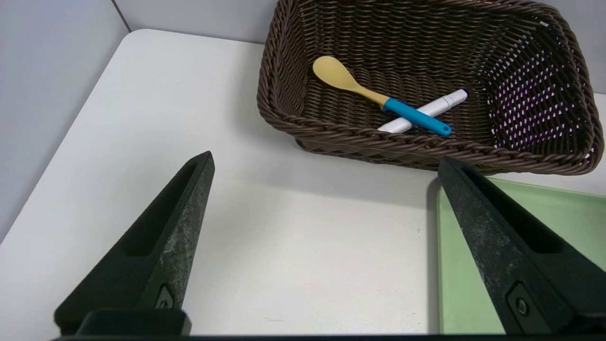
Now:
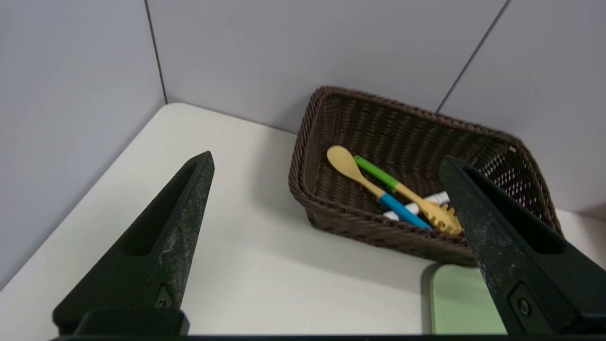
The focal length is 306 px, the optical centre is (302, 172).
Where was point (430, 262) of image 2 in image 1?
[436, 174]
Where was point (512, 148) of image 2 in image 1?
[543, 23]
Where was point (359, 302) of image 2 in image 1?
[358, 224]
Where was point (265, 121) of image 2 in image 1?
[239, 35]
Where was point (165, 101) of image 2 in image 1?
[128, 29]
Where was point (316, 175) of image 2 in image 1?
[301, 91]
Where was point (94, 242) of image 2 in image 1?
[76, 193]
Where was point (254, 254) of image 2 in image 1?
[242, 186]
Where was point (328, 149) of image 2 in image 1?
[314, 61]
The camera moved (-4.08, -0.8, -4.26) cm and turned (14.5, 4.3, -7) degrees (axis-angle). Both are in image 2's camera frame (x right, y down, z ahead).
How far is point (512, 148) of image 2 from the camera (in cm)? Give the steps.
Match in image 1: (543, 23)
Lens distortion: small
With the camera's turn undone = (543, 23) rotated by (-14.5, -4.3, 7) degrees = (503, 140)
Parallax in x = 503 − 512 = -9 px, too small to triangulate
Depth ≈ 40.6 cm
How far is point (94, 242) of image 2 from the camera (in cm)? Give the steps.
Match in image 1: (76, 193)
Lens distortion: small
With the camera's turn undone = (76, 193) rotated by (-14.5, -4.3, 7) degrees = (22, 245)
Parallax in x = 22 − 94 = -72 px
Pixels from centre = 22 − 302 = -280 px
Depth = (focal length × move right − pixels from centre × move ahead) / parallax = (306 × (-4.08) − (-280) × (-4.26)) / (-72) = (-1248.48 − 1192.8) / (-72) = -2441.28 / (-72) = 33.9 cm
